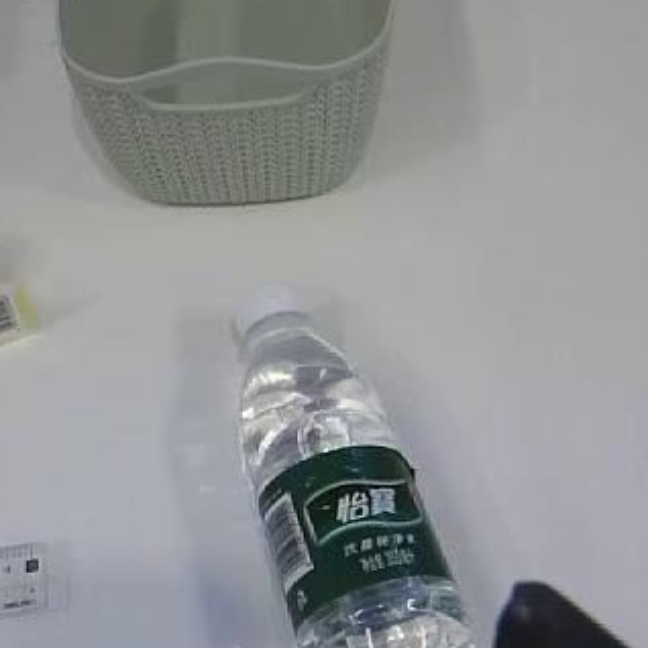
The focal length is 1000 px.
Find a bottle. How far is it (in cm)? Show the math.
Pixel: (375, 608)
Edges: (264, 522), (412, 476)
Span in the image = sqrt((412 - 264)**2 + (522 - 476)**2) = 155 px
True span ~ 5.6 cm
Distance from the camera = focal length * true span / span in the image = 1000 * 5.6 / 155 = 36.1 cm
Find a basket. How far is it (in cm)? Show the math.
Pixel: (225, 72)
Edges: (72, 80), (382, 80)
Span in the image = 382 - 72 = 310 px
True span ~ 13.6 cm
Distance from the camera = focal length * true span / span in the image = 1000 * 13.6 / 310 = 43.9 cm
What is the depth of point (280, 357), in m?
0.398
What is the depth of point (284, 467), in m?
0.368
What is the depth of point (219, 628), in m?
0.390
